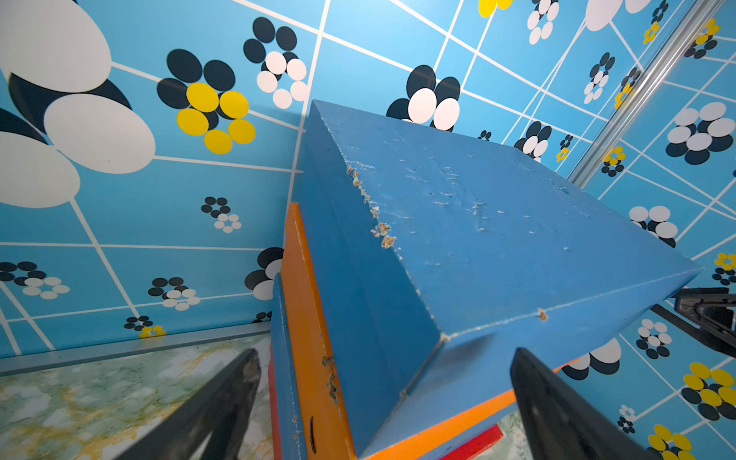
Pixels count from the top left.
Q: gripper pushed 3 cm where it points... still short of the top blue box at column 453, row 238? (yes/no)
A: Yes.
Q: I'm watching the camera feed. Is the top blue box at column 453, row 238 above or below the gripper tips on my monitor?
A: In the camera image, the top blue box at column 453, row 238 is above the gripper tips.
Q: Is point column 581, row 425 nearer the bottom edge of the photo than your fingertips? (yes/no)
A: Yes.
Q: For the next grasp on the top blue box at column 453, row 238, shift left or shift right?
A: The top blue box at column 453, row 238? right.
